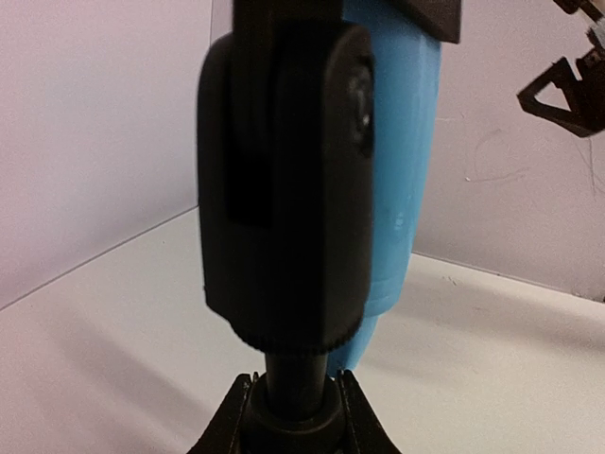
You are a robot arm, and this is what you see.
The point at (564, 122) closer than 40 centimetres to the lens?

Yes

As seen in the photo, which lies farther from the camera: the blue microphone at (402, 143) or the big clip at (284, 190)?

The blue microphone

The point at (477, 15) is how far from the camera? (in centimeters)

32.1 centimetres

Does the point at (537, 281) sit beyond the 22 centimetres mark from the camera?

Yes

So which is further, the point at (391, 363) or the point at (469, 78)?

The point at (469, 78)

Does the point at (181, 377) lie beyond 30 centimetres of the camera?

No

